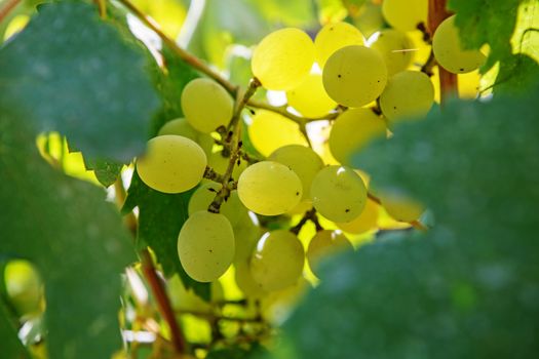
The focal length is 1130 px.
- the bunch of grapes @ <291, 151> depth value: 32 cm
